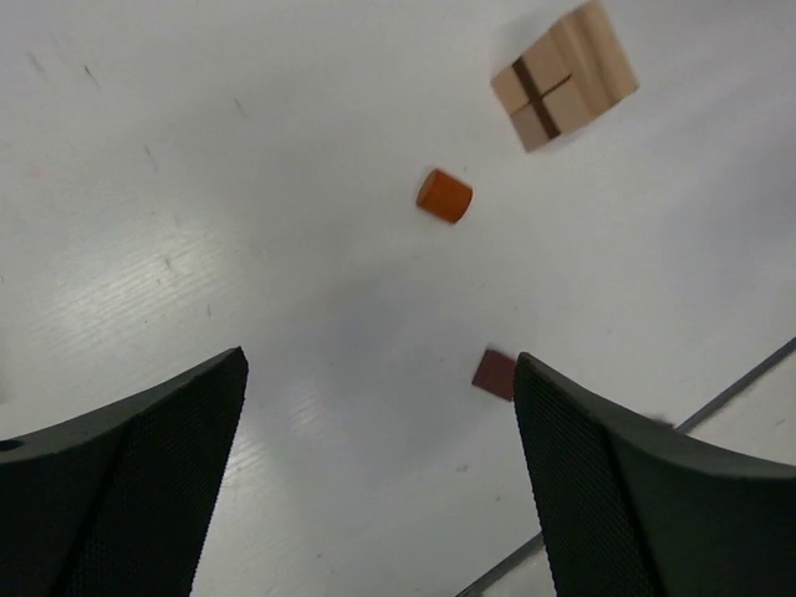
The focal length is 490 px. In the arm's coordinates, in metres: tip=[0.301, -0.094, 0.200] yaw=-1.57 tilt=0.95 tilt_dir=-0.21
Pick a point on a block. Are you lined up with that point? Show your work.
Block: pixel (443, 195)
Spot straight below the gripper: (309, 336)
Gap right in the picture ~ 0.085 m
Gap up in the picture ~ 0.096 m
Picture right, in the arm's axes = (cos(yaw), sin(yaw)) = (cos(-1.57), sin(-1.57)) = (0.001, -1.000)
Picture up, in the arm's axes = (-sin(yaw), cos(yaw)) = (1.000, 0.001)
Move = gap right * picture right + gap up * picture up = 0.085 * (0.001, -1.000) + 0.096 * (1.000, 0.001) = (0.096, -0.085) m
Goal = tip + move = (0.301, -0.094) + (0.096, -0.085) = (0.397, -0.179) m
Distance to move = sqrt(0.096**2 + (-0.085)**2) = 0.128 m
Lined up (within 0.02 m)? 0.128 >= 0.02, so no
